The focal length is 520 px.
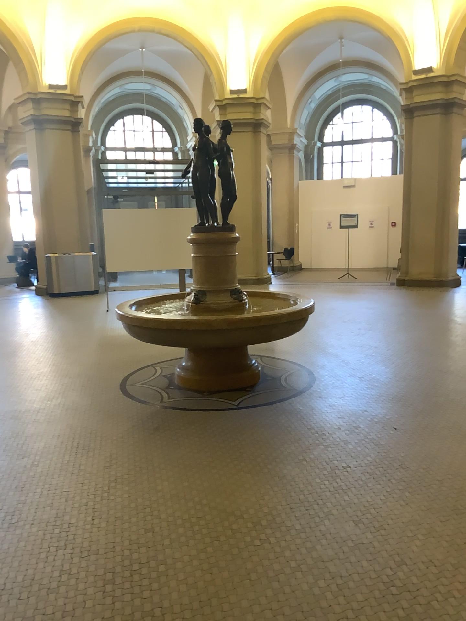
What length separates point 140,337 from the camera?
14.9 feet

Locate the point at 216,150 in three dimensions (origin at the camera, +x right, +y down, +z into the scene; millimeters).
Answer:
(-151, -1451, 4871)

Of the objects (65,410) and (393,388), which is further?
(393,388)

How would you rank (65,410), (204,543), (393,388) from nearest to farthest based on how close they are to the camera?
(204,543) → (65,410) → (393,388)

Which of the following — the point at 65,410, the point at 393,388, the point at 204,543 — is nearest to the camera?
the point at 204,543

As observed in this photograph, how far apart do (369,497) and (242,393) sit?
199 cm

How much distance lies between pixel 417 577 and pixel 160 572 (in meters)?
1.13

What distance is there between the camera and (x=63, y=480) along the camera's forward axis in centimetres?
316

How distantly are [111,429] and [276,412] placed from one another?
1.33m

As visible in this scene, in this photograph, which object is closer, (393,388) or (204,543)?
(204,543)

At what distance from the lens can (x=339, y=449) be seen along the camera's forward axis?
3.53 m

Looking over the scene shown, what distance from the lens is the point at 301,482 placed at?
308 cm

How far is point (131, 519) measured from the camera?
274 cm

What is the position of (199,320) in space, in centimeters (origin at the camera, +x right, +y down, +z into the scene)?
(-28, 14, 437)

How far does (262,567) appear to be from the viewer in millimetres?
2324

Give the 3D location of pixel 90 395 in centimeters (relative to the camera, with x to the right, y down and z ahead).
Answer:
(-131, 84, 473)

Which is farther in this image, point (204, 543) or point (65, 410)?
point (65, 410)

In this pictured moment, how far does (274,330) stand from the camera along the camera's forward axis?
177 inches

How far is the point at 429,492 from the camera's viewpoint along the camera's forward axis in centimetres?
293

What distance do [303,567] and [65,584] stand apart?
41.5 inches

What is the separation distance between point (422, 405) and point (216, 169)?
9.17 ft

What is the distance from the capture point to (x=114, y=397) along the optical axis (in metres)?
4.67

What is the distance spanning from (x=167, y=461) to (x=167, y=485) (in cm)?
32
